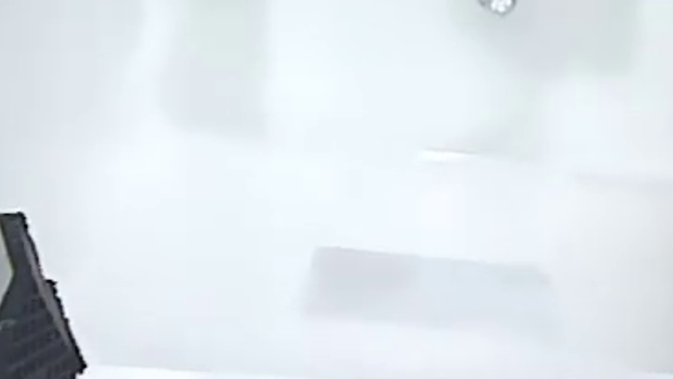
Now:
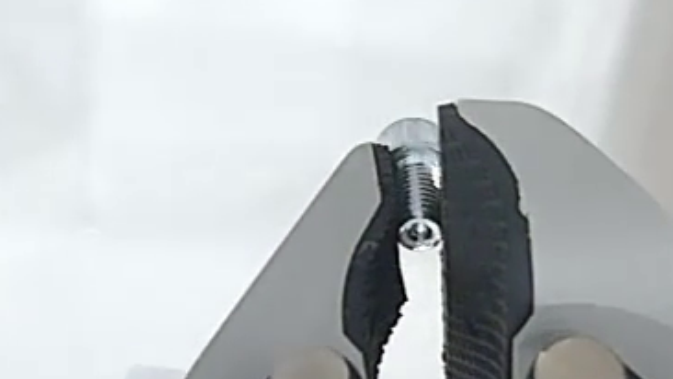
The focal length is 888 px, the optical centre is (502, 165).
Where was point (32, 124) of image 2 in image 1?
[214, 41]
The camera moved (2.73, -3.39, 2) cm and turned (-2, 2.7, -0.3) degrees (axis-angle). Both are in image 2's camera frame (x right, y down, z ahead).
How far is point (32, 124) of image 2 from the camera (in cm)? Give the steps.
Match in image 1: (214, 41)
Lens distortion: small
Corrected for the turn = (214, 41) rotated by (2, -2.7, 0.3) degrees = (166, 5)
Disparity in x = 166 - 32 = 134 px
Pixels from centre = 166 - 502 = -336 px
Depth = (focal length * move right - pixels from centre * move ahead) / disparity = (888 * 2.73 - (-336) * 2) / 134 = (2424.24 - (-672)) / 134 = 3096.24 / 134 = 23.1 cm
